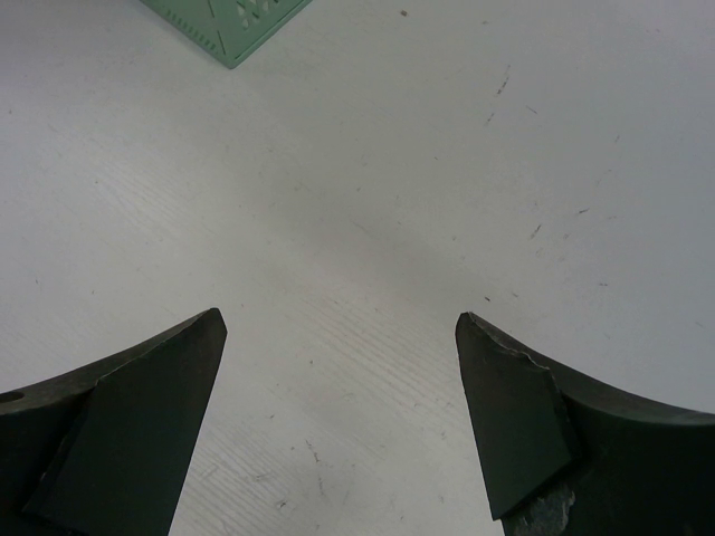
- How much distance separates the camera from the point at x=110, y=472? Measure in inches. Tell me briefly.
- In this image, the depth of the point at x=110, y=472 is roughly 3.2 in.
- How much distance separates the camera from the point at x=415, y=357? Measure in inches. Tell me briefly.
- In this image, the depth of the point at x=415, y=357 is roughly 12.0 in.
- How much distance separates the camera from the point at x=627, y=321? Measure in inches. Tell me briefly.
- In this image, the depth of the point at x=627, y=321 is roughly 12.6 in.
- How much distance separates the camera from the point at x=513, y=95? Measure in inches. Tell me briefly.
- In this image, the depth of the point at x=513, y=95 is roughly 14.7 in.
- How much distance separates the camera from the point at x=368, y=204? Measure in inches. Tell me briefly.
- In this image, the depth of the point at x=368, y=204 is roughly 13.2 in.
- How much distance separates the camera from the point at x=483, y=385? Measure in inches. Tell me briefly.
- In this image, the depth of the point at x=483, y=385 is roughly 4.8 in.
